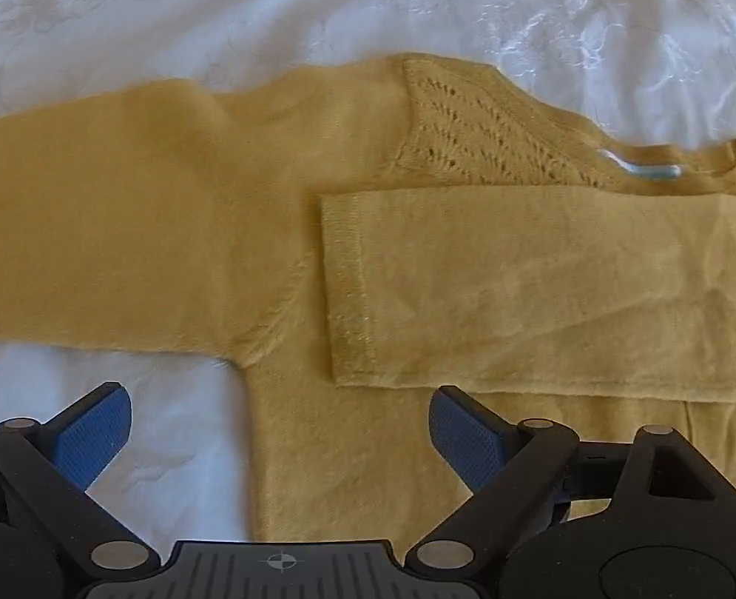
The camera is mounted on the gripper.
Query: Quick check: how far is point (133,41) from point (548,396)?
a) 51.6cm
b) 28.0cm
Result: b
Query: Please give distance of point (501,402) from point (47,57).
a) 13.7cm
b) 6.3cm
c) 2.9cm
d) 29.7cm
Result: d
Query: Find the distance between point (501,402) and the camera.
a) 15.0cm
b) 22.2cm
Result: b
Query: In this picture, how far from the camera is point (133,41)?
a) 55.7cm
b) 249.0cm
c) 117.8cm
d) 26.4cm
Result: d
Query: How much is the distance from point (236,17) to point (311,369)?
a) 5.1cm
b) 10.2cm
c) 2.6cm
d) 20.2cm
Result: d
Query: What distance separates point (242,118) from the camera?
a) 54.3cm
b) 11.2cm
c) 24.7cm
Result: c
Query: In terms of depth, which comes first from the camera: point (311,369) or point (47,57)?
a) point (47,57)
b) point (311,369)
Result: b
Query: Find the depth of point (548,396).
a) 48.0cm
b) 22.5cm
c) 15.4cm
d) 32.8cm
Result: b
